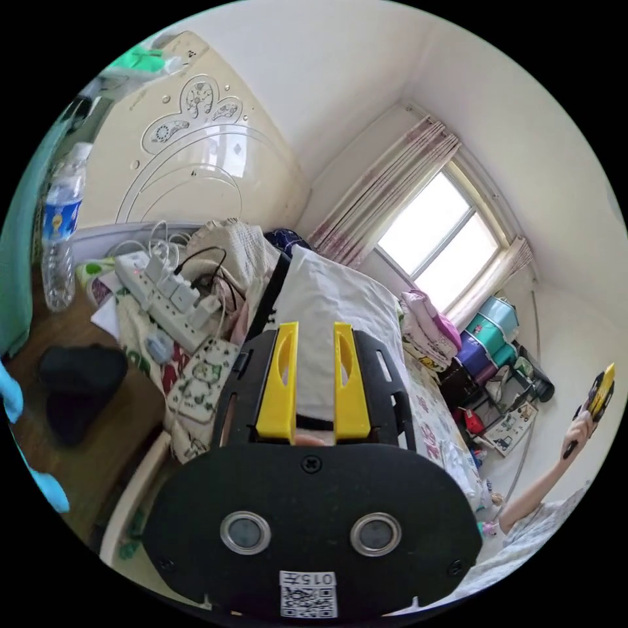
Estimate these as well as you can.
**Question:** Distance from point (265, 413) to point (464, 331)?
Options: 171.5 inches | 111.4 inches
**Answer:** 111.4 inches

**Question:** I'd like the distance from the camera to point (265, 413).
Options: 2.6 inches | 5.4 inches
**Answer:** 2.6 inches

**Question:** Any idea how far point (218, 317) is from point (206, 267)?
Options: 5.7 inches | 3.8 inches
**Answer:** 5.7 inches

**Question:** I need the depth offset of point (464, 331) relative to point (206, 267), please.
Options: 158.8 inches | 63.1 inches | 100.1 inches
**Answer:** 63.1 inches

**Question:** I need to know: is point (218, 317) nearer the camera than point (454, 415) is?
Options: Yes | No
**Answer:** Yes

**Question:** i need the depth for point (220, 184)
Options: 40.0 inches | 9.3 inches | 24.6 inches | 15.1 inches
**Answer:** 24.6 inches

